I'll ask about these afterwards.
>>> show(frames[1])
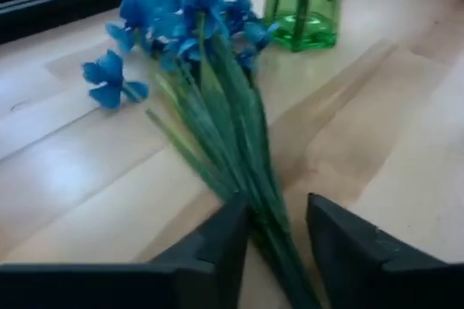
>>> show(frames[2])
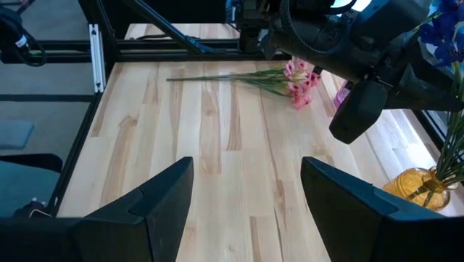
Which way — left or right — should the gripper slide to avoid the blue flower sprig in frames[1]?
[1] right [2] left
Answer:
[1]
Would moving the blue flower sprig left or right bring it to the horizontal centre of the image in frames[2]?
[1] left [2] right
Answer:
[1]
